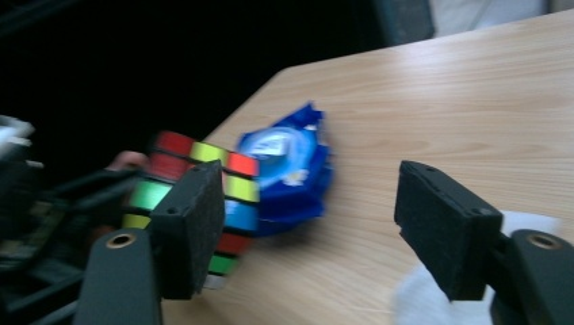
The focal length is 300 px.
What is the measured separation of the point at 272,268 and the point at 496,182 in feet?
0.632

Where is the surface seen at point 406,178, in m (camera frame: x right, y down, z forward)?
(0.038, 0.005, 0.092)

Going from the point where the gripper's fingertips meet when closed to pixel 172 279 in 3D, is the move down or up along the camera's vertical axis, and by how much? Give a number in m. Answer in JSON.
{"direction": "down", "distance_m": 0.022}

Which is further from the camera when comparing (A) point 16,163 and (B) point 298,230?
(B) point 298,230

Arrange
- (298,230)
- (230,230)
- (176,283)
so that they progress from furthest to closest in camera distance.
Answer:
(298,230) > (230,230) > (176,283)

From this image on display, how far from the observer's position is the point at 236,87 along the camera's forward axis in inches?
52.10

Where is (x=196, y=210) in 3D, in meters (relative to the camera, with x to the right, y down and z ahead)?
(-0.022, 0.012, 0.072)

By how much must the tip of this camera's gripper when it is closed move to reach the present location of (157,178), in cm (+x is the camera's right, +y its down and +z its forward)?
(-7.2, 0.1, 3.2)

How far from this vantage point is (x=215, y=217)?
0.088 m

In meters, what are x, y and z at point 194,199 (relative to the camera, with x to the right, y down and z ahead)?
(-0.022, 0.009, 0.072)

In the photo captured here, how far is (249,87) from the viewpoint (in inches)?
54.07

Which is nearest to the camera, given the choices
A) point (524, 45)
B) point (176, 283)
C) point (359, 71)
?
point (176, 283)

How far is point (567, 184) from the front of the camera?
0.196m

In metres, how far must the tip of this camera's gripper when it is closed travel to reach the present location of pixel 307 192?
0.129

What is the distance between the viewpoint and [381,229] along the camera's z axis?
0.238 meters

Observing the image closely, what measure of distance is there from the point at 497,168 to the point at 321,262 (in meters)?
0.158

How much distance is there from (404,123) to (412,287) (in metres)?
0.192

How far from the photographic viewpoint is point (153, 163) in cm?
14.8

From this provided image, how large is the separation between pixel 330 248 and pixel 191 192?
0.194 m

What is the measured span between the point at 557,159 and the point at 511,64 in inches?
6.19

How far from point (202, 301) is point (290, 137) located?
18.8 cm

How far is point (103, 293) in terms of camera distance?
5.0cm

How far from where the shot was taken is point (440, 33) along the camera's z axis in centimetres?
190.7

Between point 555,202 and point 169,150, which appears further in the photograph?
point 555,202

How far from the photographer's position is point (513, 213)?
7.78 inches

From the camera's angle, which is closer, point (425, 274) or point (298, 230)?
point (425, 274)

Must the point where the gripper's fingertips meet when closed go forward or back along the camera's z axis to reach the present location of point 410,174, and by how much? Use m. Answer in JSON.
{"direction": "back", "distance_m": 0.023}
